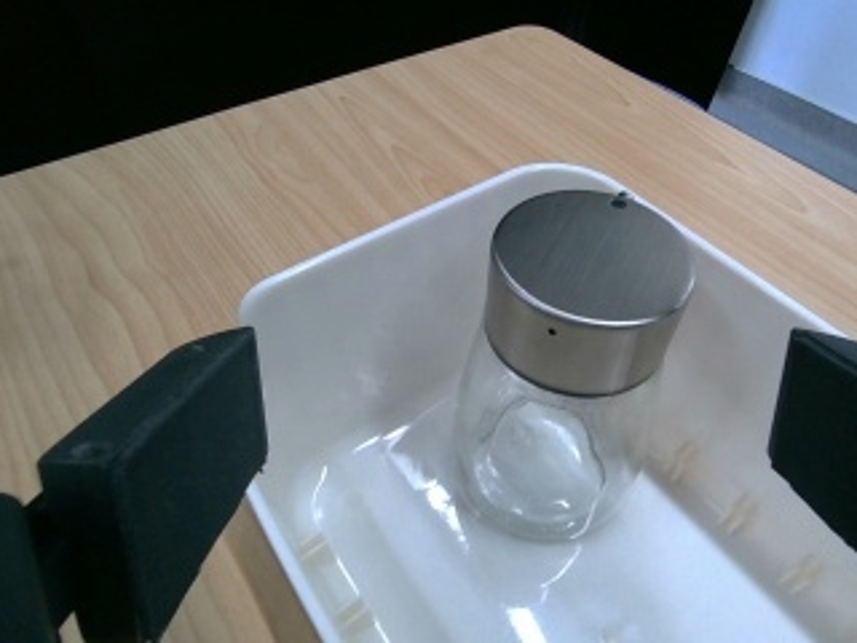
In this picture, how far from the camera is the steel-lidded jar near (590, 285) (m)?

Close to 0.134 m.

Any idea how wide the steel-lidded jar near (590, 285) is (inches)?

Somewhere near 2.0 in.

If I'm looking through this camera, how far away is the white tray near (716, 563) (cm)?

Around 19.7 cm.

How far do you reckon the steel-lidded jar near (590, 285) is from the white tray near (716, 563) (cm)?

~12.5 cm

